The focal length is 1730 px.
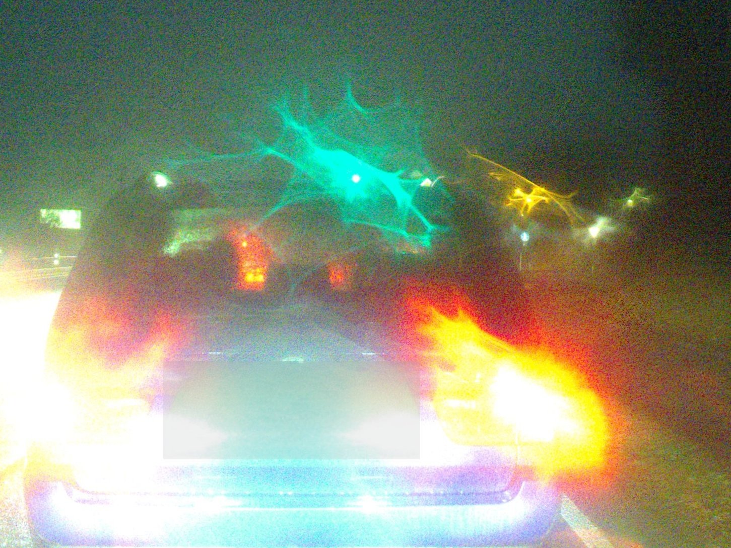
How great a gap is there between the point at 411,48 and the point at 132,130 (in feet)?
2.97

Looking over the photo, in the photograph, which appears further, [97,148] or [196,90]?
[97,148]

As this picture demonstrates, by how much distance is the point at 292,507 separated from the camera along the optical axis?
527 centimetres

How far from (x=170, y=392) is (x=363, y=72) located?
1140 mm

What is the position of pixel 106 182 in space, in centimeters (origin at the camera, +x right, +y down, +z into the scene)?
(-81, -28, 536)

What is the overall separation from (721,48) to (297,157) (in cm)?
3272

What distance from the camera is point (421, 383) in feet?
17.4

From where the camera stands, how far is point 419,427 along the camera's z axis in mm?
5284

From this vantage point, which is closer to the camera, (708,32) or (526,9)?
(526,9)

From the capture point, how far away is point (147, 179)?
5415mm

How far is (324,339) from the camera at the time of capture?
5307 millimetres

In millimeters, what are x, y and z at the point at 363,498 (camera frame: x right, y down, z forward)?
(-4, 678, 5259)

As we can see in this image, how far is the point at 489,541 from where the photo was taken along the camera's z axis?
5268 mm

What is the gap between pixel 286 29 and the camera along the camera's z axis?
5.27 m

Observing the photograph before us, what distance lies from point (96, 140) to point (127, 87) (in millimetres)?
282

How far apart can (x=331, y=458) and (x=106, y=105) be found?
128cm

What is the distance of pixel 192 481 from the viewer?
5312 millimetres

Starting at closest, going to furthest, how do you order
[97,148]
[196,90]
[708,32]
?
[196,90]
[97,148]
[708,32]

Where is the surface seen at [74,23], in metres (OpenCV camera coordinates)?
(-0.87, -0.74, 5.13)

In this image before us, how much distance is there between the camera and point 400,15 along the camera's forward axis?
523cm

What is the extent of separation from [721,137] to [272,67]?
33056 millimetres

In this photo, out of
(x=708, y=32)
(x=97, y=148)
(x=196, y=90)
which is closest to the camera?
(x=196, y=90)
